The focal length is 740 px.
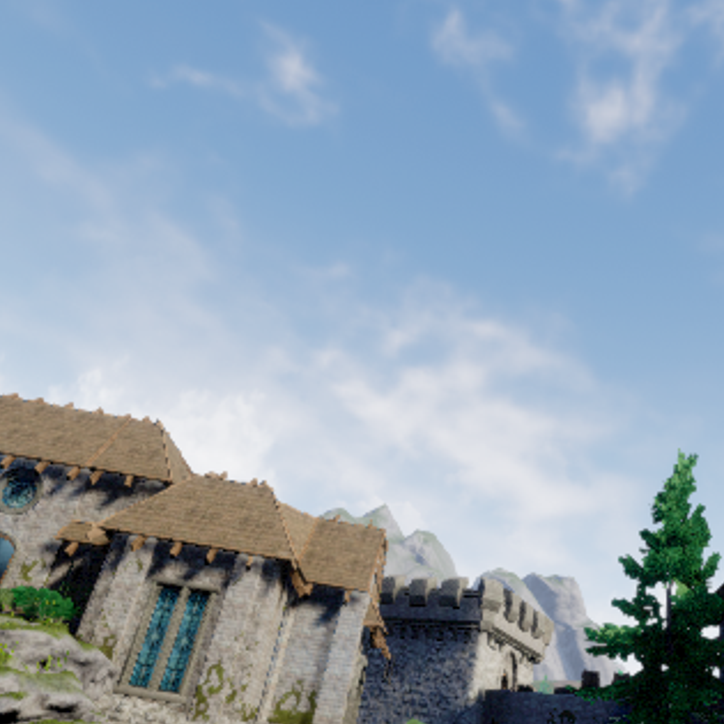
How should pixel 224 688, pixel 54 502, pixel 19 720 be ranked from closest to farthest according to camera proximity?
pixel 19 720 → pixel 224 688 → pixel 54 502

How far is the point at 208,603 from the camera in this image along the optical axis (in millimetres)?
26380

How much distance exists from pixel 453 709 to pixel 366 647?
1646 centimetres

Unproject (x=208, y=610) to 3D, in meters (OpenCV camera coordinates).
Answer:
(-5.14, 8.70, 26.05)

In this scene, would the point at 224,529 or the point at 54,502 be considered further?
the point at 54,502

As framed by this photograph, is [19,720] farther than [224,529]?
No

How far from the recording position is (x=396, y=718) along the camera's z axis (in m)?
46.4

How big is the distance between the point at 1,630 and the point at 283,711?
1040 cm

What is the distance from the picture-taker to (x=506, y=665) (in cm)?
4938

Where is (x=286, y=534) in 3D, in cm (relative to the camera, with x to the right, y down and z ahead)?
(-262, 647, 2754)

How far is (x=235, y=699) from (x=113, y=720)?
3.65 meters

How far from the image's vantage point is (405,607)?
4992 centimetres

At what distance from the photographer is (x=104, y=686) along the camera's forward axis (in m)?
24.7

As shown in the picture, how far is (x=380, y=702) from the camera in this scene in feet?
156

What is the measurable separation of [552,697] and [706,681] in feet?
88.4

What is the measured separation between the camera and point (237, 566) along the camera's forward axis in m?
26.7

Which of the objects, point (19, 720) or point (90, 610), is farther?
point (90, 610)

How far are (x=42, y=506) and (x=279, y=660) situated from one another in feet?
37.6

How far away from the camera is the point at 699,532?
18861 mm

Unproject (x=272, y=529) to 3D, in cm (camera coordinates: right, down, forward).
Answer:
(-313, 633, 2776)

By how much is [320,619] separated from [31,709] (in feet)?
38.8

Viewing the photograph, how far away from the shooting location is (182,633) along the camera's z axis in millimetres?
25970

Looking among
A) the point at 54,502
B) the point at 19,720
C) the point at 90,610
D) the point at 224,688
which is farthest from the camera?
the point at 54,502
